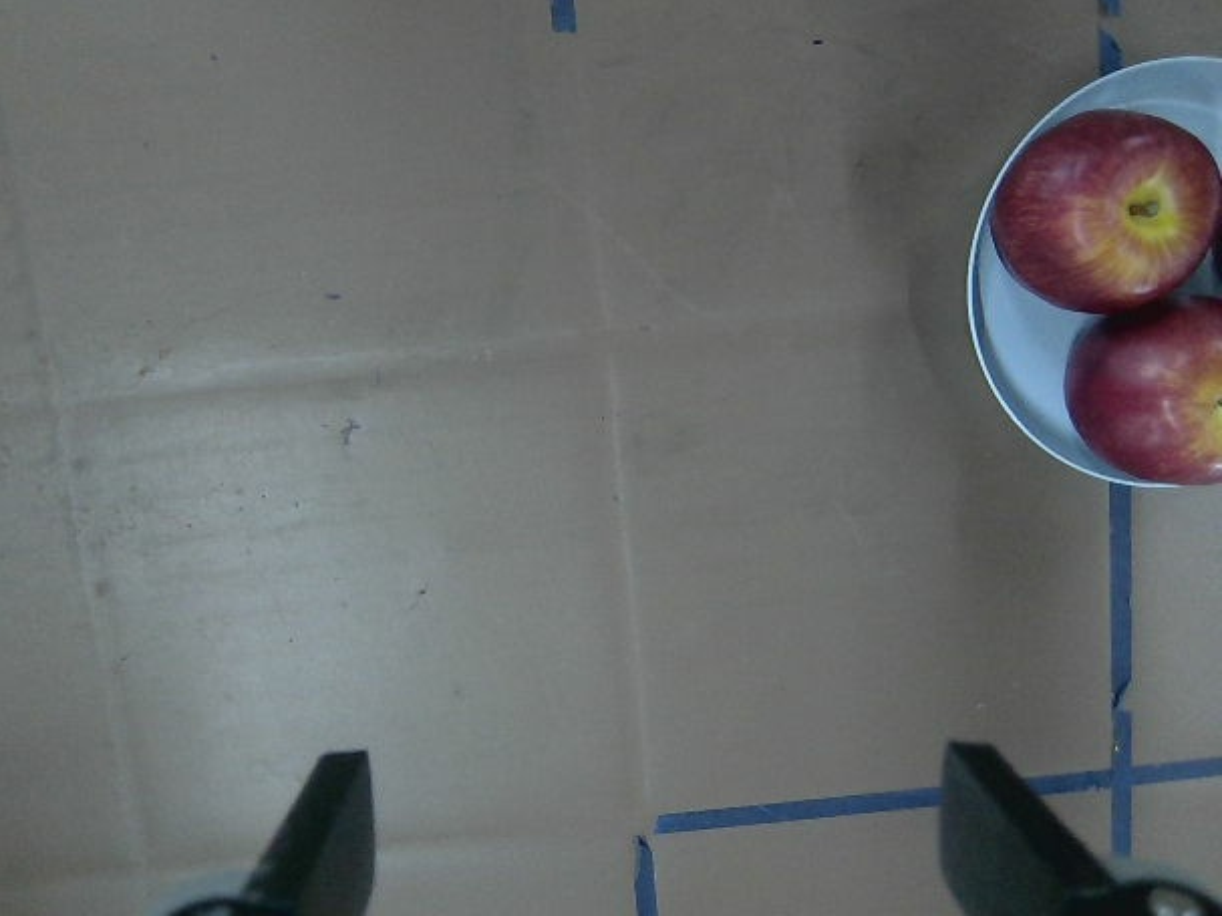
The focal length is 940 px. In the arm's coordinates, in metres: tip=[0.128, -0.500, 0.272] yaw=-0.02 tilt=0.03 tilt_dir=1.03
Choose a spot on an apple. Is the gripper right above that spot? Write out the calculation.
Apple: pixel (1104, 216)
Where the gripper would land: (604, 513)
Gap right in the picture: about 0.186 m
Gap up in the picture: about 0.121 m
Picture right, in the arm's axes = (cos(yaw), sin(yaw)) = (cos(-0.02), sin(-0.02)) = (1.000, -0.020)
Picture up, in the arm's axes = (-sin(yaw), cos(yaw)) = (0.020, 1.000)
Move = gap right * picture right + gap up * picture up = 0.186 * (1.000, -0.020) + 0.121 * (0.020, 1.000) = (0.188, 0.117) m
New position = tip + move = (0.128, -0.500) + (0.188, 0.117) = (0.316, -0.383) m
Length of the move = sqrt(0.188^2 + 0.117^2) = 0.221 m
Lined up (within 0.02 m)? 0.221 >= 0.02, so no
